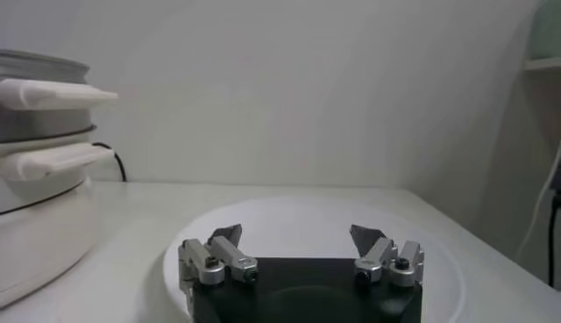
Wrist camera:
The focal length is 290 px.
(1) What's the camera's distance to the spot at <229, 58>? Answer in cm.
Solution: Roughly 58.1 cm.
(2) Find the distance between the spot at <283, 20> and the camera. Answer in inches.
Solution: Somewhere near 22.3 in.
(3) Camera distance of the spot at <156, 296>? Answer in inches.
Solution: 11.2 in, roughly.
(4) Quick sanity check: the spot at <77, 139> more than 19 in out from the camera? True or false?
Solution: false
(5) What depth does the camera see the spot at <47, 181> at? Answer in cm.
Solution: Looks like 27.1 cm.
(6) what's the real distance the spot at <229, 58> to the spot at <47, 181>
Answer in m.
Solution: About 0.402 m.
